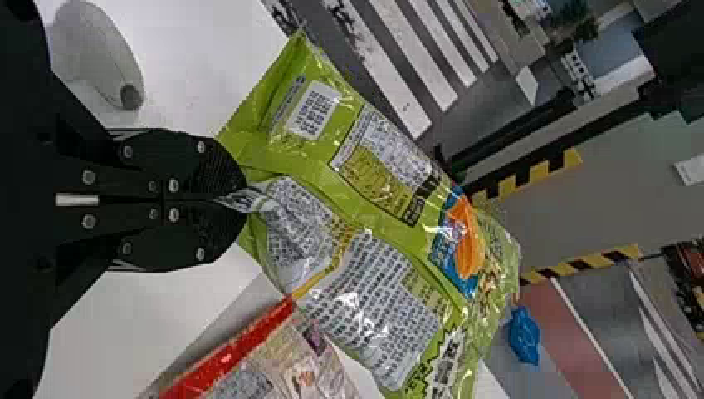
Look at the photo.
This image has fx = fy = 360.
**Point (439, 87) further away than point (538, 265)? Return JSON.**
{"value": true}

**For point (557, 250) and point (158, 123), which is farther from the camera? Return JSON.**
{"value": "point (557, 250)"}

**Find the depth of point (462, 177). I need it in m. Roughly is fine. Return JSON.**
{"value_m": 2.6}

